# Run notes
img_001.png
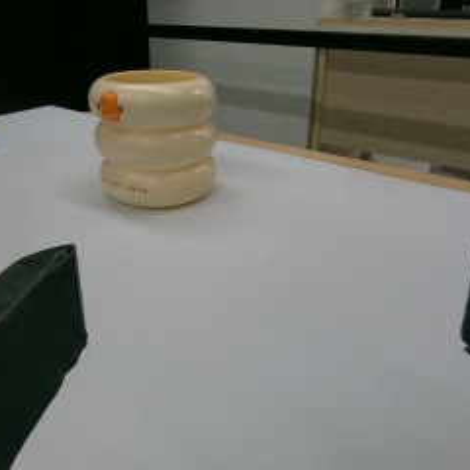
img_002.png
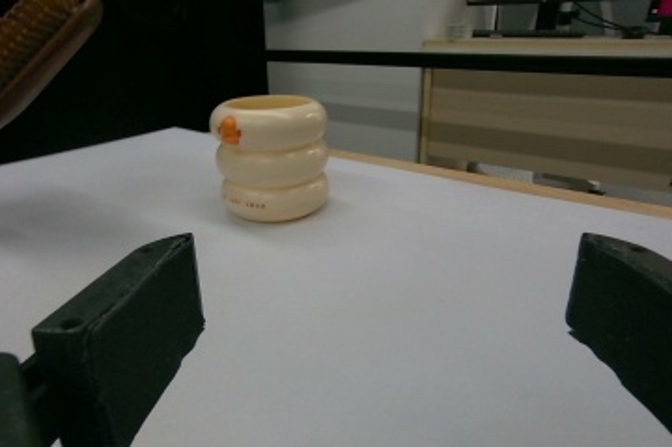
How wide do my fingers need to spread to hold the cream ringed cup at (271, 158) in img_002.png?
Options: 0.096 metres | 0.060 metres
0.096 metres
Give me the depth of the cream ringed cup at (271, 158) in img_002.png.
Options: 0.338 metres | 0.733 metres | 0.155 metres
0.338 metres
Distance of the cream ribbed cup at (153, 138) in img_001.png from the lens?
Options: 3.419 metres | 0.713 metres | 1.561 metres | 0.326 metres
0.326 metres
